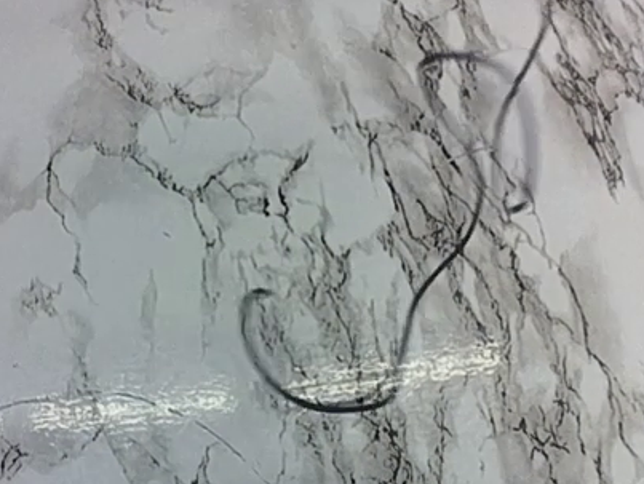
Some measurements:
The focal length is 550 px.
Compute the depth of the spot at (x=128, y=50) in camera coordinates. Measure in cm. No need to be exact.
21 cm from the camera.
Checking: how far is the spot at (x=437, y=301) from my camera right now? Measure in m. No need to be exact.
Estimated at 0.20 m.
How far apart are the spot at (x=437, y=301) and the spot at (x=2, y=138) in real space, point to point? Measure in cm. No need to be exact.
They're about 18 cm apart.
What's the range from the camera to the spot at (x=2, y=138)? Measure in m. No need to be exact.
Somewhere near 0.19 m.
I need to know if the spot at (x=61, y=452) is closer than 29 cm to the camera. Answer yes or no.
Yes.
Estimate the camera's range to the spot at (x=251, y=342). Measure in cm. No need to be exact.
19 cm from the camera.
